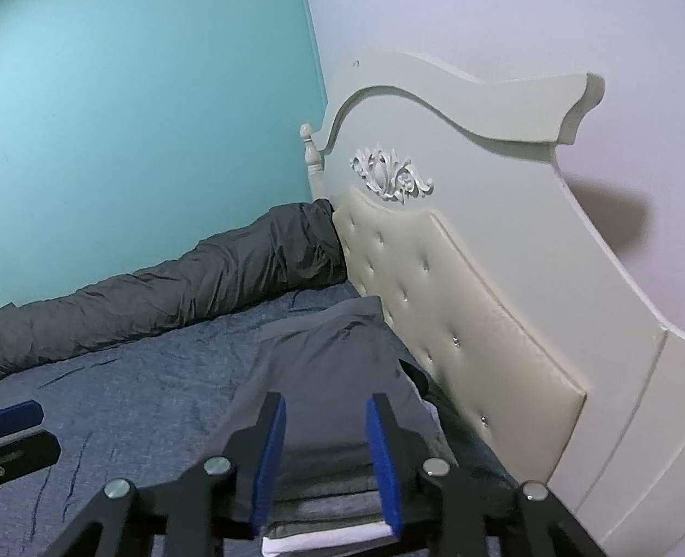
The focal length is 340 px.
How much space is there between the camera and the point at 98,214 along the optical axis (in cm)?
115.6

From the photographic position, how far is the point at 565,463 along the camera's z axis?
0.311 m

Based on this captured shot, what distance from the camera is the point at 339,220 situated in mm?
1050

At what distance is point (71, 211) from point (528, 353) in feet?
5.411

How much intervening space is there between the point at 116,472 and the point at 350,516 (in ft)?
1.901

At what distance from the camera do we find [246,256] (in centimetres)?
112.0

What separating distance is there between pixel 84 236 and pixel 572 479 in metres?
1.732

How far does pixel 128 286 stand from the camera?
1.134 meters

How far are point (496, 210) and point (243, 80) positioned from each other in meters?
1.218

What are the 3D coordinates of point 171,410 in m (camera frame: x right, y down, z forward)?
(-0.432, 0.323, 0.721)

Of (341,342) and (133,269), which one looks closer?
(341,342)

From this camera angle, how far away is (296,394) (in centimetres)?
35.4

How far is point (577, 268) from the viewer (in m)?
0.274

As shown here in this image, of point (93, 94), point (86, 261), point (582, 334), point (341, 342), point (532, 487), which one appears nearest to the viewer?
point (532, 487)

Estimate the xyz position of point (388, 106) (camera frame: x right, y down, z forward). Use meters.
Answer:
(0.086, -0.315, 0.556)

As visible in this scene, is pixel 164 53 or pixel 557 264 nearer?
pixel 557 264

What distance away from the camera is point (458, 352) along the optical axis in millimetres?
528

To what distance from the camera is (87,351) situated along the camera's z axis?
100.3 cm

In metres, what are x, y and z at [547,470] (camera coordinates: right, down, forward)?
(0.283, 0.246, 0.336)

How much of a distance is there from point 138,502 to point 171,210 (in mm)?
1405

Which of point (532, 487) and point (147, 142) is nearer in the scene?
point (532, 487)

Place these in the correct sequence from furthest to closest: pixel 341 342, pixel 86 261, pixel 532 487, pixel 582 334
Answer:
pixel 86 261 → pixel 341 342 → pixel 582 334 → pixel 532 487

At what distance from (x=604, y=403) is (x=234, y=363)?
851 mm
